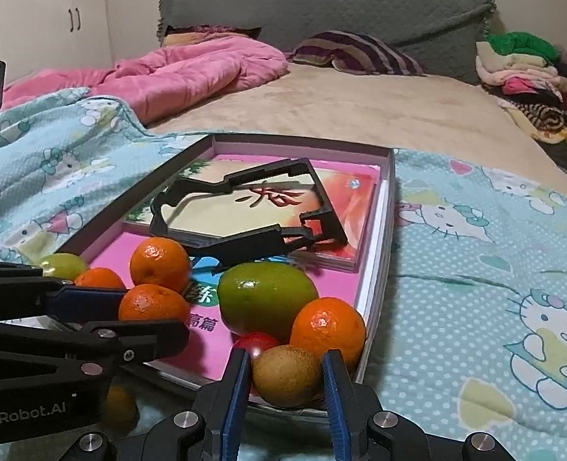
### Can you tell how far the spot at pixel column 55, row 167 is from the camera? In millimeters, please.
381 millimeters from the camera.

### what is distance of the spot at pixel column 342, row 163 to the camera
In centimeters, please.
That's 35.3 centimeters.

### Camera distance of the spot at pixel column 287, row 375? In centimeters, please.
Somewhere near 10.1 centimeters.

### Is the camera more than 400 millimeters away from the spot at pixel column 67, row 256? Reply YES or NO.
NO

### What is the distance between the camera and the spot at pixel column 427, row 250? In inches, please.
Close to 9.0 inches.

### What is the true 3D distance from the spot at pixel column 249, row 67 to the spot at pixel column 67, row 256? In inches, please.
Just about 37.7 inches.

